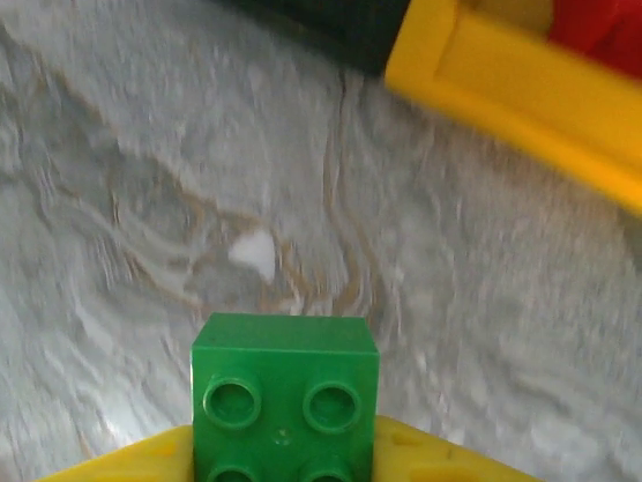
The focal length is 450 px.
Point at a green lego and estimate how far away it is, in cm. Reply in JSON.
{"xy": [286, 384], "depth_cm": 7.5}
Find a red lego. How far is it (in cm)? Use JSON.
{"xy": [599, 28], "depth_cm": 12.0}
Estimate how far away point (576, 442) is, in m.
0.159
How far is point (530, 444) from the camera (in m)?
0.161
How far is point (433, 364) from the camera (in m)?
0.170
